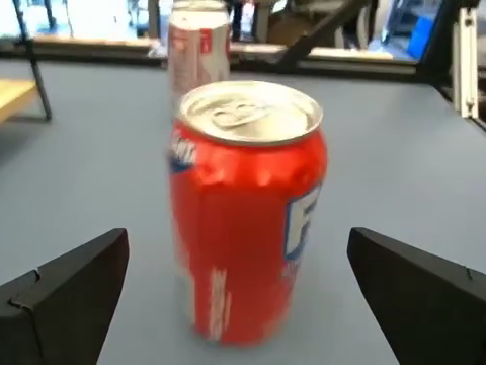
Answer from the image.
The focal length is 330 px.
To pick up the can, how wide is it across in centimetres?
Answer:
About 5.6cm, judging by the image.
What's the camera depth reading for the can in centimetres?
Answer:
The depth is 11.5cm.
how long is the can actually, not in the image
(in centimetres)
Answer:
I'd say 12.8cm.
